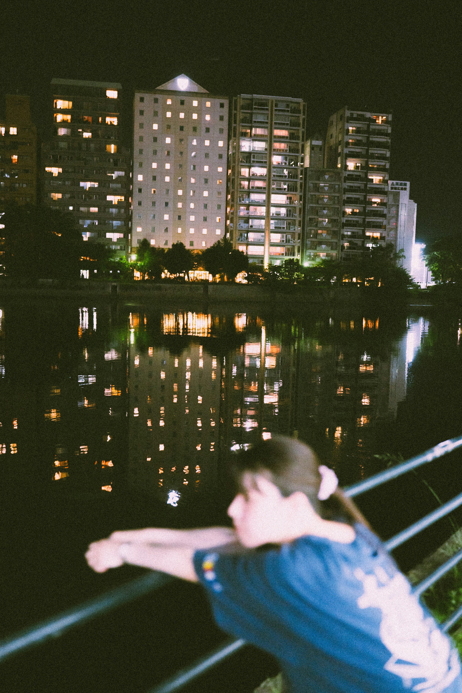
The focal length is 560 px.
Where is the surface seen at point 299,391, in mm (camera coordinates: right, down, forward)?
(2015, 1338, 16438)

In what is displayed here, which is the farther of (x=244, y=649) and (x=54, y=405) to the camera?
(x=54, y=405)

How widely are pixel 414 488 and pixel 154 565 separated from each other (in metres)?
8.23

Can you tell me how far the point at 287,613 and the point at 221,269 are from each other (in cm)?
7244

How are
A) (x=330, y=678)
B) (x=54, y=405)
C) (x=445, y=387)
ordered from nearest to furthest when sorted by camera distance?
(x=330, y=678) → (x=54, y=405) → (x=445, y=387)

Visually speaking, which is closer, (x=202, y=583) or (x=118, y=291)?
(x=202, y=583)

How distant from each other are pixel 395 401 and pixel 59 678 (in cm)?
1267

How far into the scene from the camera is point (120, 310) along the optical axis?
51.8 metres

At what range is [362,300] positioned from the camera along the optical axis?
70562 millimetres

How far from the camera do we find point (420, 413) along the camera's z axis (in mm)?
14117

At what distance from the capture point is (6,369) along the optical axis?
18266mm

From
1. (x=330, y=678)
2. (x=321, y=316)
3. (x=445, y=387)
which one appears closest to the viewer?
(x=330, y=678)

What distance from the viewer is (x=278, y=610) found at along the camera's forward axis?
53.7 inches

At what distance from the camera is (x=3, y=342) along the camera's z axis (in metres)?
25.1

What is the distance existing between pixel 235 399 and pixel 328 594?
1379 cm

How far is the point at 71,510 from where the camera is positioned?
774cm

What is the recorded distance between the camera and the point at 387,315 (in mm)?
59750

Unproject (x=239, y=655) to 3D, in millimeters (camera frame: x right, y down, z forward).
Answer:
(82, 2826, 5113)

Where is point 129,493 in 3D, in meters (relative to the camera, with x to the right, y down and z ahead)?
(-1.54, 2.25, 8.53)

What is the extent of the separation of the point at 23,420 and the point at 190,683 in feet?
28.5

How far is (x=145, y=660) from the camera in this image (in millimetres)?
4723

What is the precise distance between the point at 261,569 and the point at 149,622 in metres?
4.52

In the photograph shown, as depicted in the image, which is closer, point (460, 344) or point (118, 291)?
point (460, 344)
